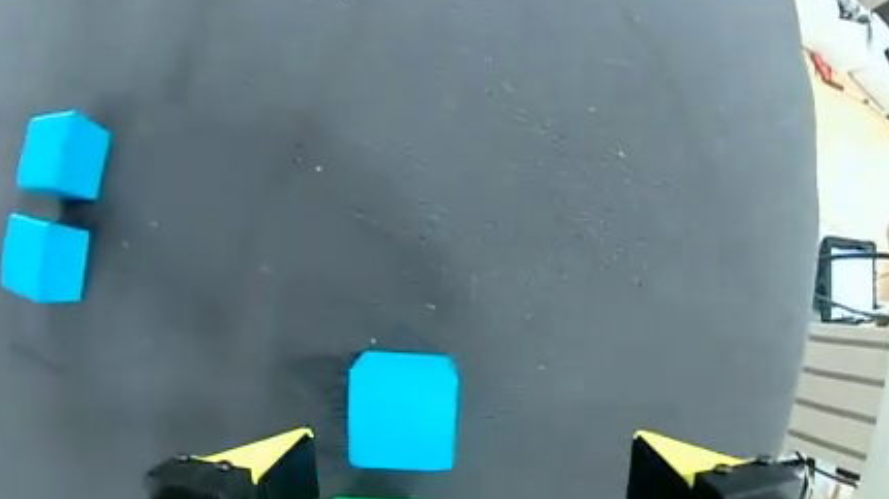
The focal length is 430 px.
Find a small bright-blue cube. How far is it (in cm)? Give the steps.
Position in the image: (403, 394)
Opposite edges: (347, 408), (456, 413)
Size in the image = sqrt((456 - 347)**2 + (413 - 408)**2) = 109 px
Physical size ~ 3.1 cm
Distance = focal length * physical size / size in the image = 430 * 3.1 / 109 = 12.2 cm
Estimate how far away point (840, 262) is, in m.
0.649
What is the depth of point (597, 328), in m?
0.156
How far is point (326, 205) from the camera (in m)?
0.144
